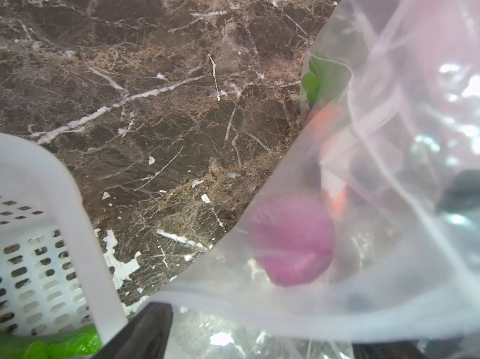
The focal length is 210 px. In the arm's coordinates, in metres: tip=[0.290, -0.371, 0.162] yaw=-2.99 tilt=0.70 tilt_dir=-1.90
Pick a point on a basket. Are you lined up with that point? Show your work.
Basket: pixel (39, 284)
Going straight down, the gripper lands at: (205, 252)
Offset right in the picture ≈ -0.138 m
Offset up in the picture ≈ -0.016 m
Picture right, in the arm's axes = (cos(yaw), sin(yaw)) = (cos(-2.99), sin(-2.99)) = (-0.989, -0.151)
Picture up, in the arm's axes = (-sin(yaw), cos(yaw)) = (0.151, -0.989)
Move = offset right · picture right + offset up · picture up = -0.138 · (-0.989, -0.151) + (-0.016) · (0.151, -0.989) = (0.134, 0.037) m
Target = tip + move = (0.290, -0.371) + (0.134, 0.037) = (0.424, -0.334) m
Length of the move = √(0.134² + 0.037²) = 0.139 m
Lined up (within 0.02 m)? 0.139 ≥ 0.02, so no
